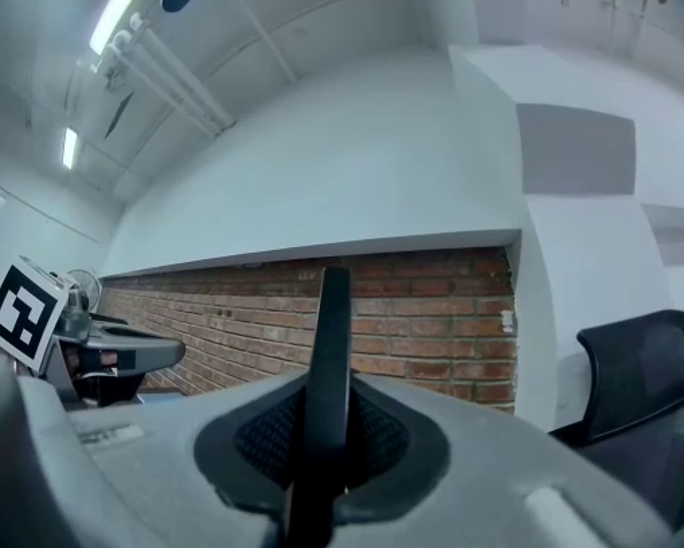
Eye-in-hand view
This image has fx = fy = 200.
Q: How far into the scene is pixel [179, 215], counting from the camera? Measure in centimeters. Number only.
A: 116.9
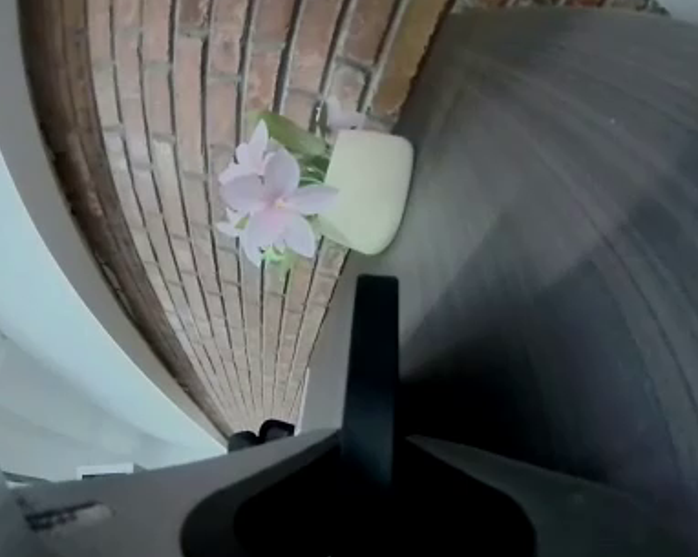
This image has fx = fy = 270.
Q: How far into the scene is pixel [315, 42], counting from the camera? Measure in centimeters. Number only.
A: 30.2
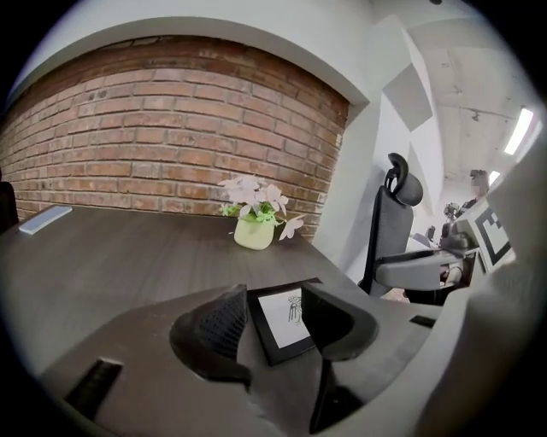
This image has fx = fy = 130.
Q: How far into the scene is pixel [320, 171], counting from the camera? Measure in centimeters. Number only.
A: 57.1
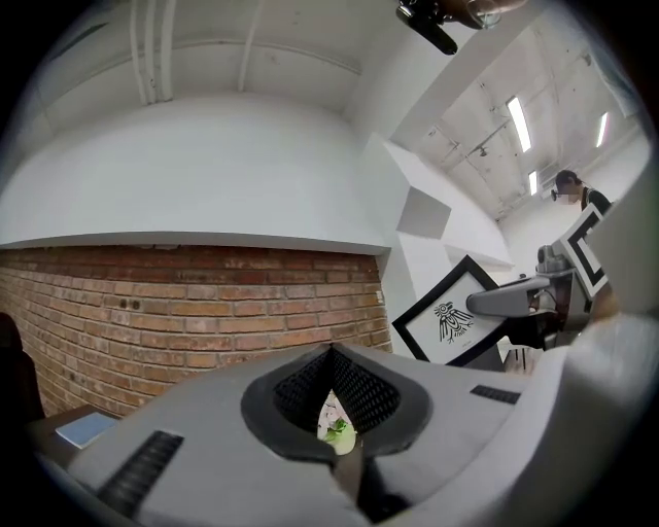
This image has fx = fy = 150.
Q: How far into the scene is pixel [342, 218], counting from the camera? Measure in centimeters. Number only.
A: 66.3
